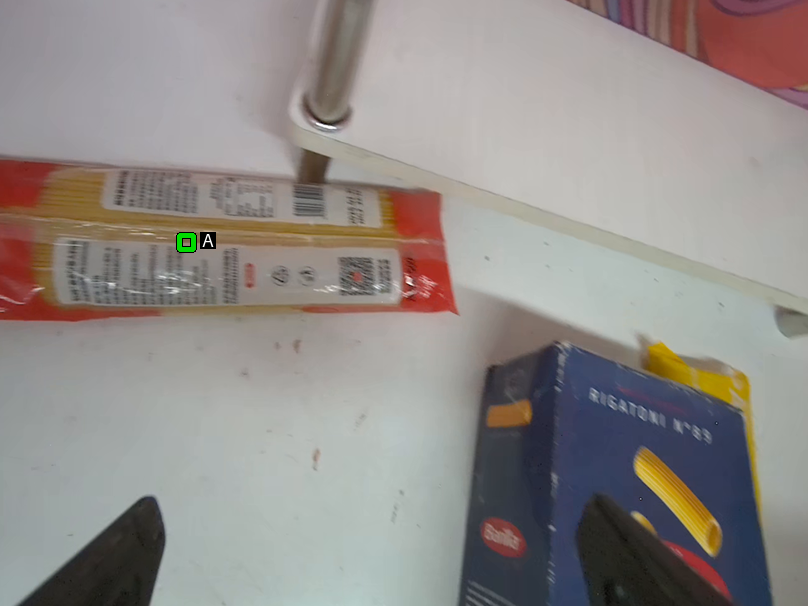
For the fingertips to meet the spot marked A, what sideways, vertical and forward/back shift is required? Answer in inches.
About 3.9 in to the left, 0.1 in up and 6.4 in forward.
